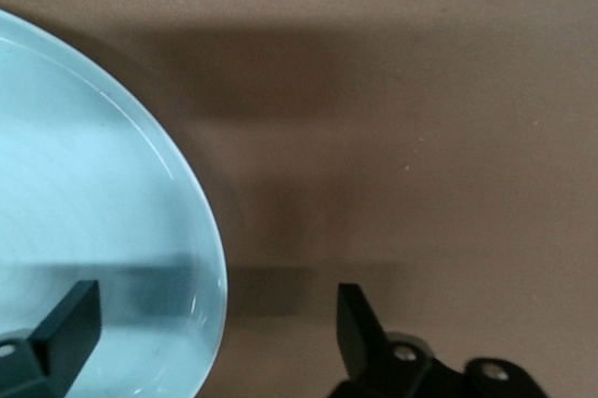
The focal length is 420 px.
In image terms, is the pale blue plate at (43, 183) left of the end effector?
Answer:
yes
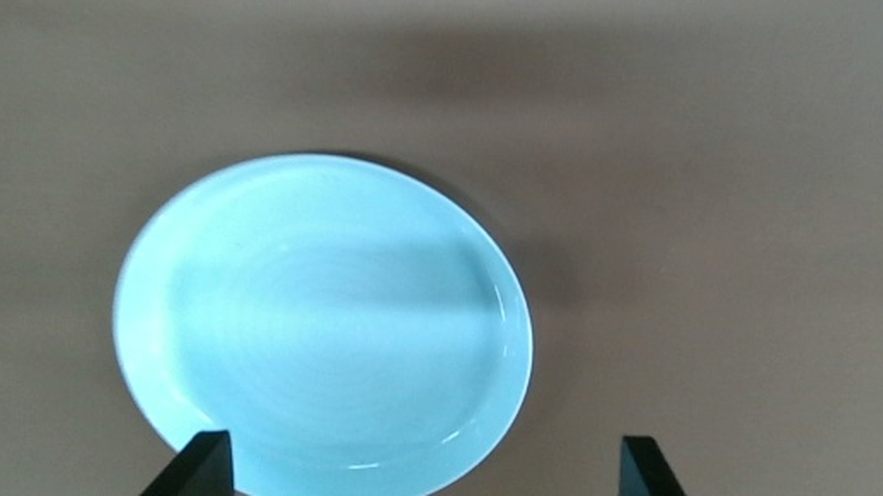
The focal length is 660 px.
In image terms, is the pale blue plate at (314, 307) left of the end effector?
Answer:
yes
